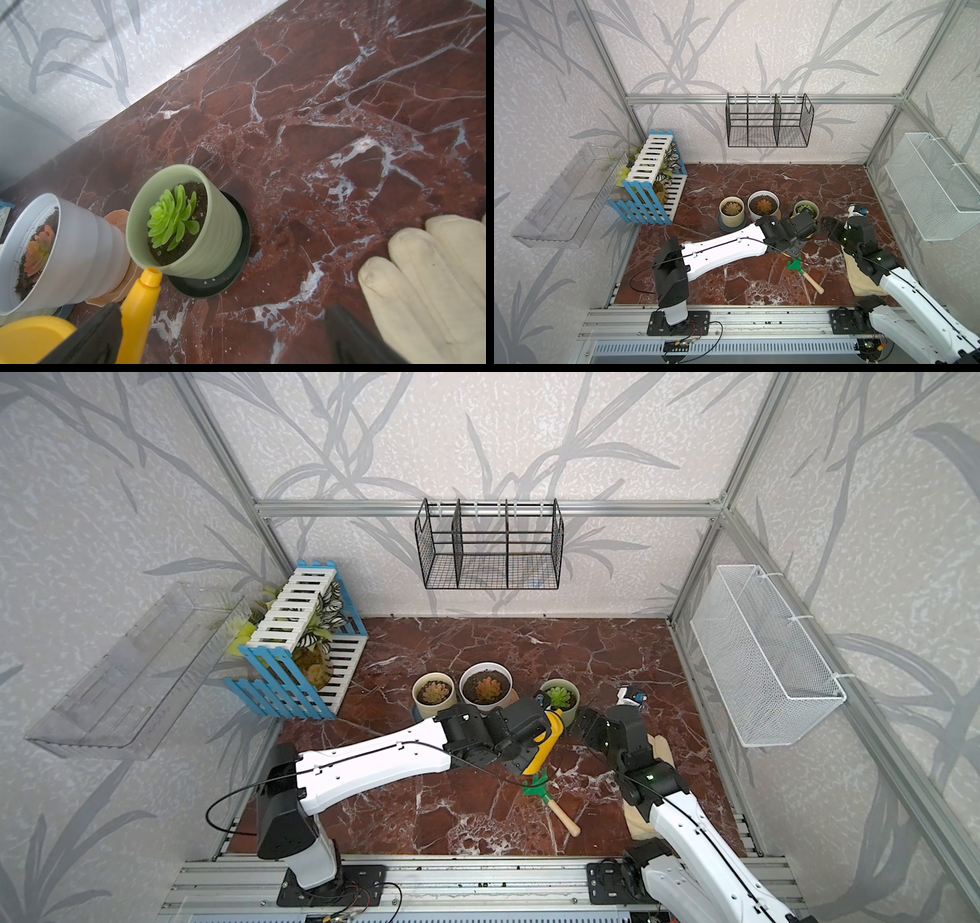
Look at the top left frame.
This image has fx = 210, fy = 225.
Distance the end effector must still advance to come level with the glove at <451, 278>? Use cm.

5.9 centimetres.

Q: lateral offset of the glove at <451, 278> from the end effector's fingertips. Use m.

Right 0.179 metres.

